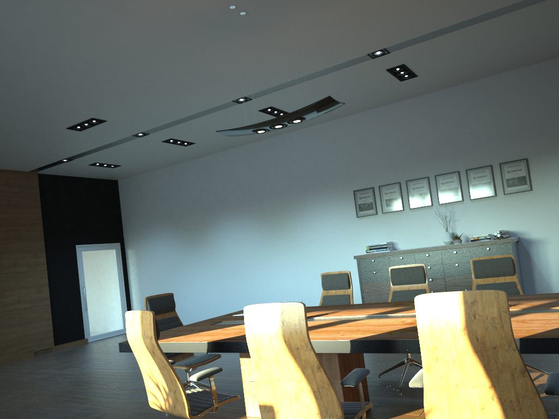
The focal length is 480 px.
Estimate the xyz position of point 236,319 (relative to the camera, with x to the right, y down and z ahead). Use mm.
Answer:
(-435, 879, 4851)

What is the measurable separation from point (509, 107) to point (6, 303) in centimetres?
939

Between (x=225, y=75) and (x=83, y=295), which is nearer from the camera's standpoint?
(x=225, y=75)

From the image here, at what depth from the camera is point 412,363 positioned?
4739 millimetres

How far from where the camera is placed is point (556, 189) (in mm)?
6949

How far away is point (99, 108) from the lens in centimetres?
673

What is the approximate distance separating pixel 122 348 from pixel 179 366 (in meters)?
0.72

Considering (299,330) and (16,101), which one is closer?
(299,330)

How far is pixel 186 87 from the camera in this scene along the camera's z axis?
632 cm

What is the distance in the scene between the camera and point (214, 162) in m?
10.3

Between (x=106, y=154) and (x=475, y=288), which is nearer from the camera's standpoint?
(x=475, y=288)

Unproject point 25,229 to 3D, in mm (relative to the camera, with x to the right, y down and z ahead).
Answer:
(-5072, -49, 9673)

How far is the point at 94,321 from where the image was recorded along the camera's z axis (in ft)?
35.7

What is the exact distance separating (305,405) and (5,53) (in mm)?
4530

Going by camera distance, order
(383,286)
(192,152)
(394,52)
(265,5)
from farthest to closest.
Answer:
(192,152)
(383,286)
(394,52)
(265,5)

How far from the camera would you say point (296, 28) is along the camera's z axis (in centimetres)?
506

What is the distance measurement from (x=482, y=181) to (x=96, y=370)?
6.56 m

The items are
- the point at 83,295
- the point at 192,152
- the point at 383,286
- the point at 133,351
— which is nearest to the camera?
the point at 133,351

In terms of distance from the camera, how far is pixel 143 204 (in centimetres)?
1144

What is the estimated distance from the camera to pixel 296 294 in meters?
9.28

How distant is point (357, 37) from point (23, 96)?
410cm

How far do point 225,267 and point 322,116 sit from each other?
3.76 metres

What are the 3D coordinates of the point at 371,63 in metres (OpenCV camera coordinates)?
(1.19, -2.19, 6.26)
